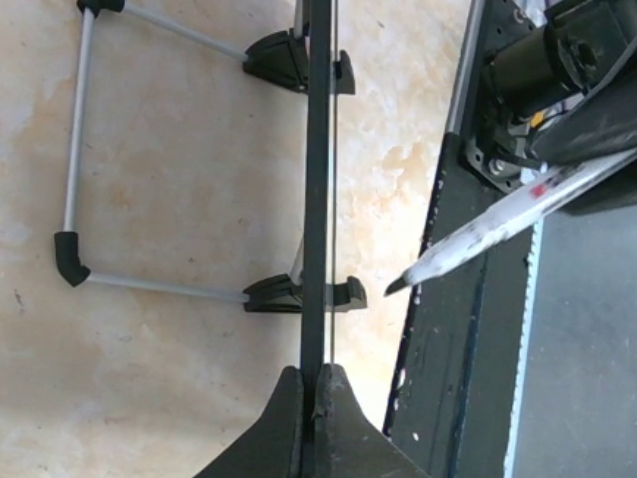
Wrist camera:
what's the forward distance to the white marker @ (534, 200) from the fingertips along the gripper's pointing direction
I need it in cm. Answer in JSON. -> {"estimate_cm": 4.6}
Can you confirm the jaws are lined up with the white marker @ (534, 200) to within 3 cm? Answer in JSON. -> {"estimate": false}
